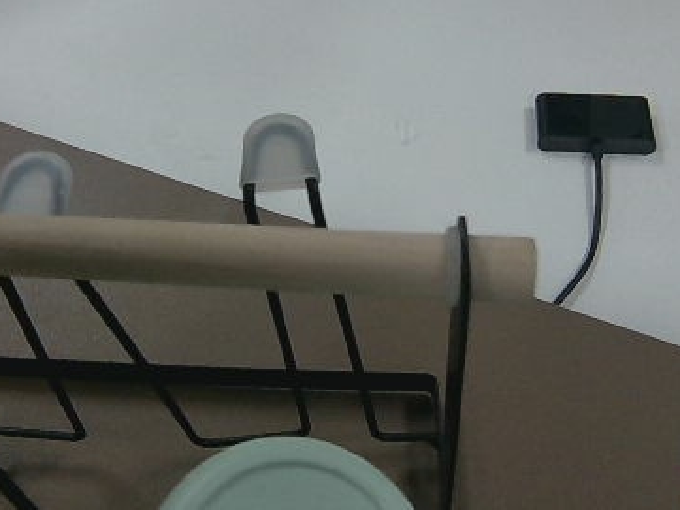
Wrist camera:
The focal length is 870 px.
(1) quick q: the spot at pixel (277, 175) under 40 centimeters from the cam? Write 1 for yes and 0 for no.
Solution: 1
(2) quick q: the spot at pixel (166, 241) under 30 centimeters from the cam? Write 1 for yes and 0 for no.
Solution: 1
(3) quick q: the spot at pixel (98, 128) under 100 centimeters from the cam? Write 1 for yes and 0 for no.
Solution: 1
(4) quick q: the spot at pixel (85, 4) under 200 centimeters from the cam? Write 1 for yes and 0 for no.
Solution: 1
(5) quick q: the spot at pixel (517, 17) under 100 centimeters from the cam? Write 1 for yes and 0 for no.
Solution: 1
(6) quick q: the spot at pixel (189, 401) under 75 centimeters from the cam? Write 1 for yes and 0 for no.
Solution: 1
